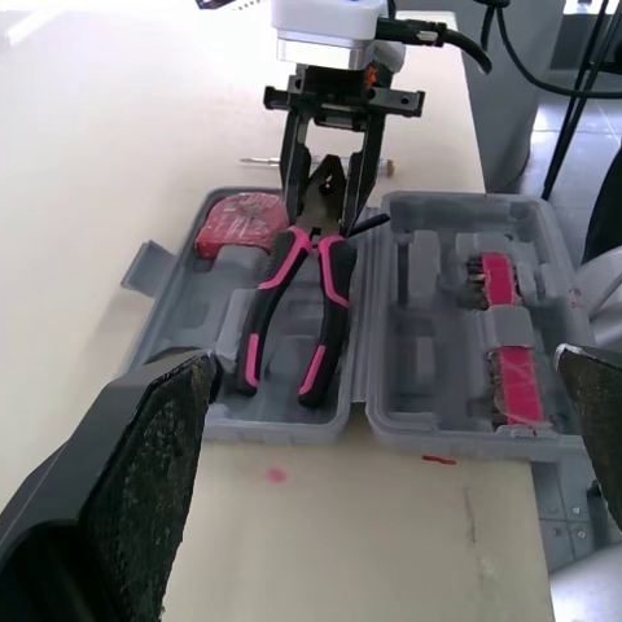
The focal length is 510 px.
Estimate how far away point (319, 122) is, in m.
0.292
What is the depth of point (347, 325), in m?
0.271
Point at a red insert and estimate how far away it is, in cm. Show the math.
Position in the image: (524, 408)
Opposite edges: (502, 387), (537, 382)
Apparent size = √((537 - 502)² + (387 - 382)²) = 35 px
True size ≈ 1.7 cm
Distance from the camera = focal length × true size / apparent size = 510 × 1.7 / 35 = 24.8 cm
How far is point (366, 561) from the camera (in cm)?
20.4
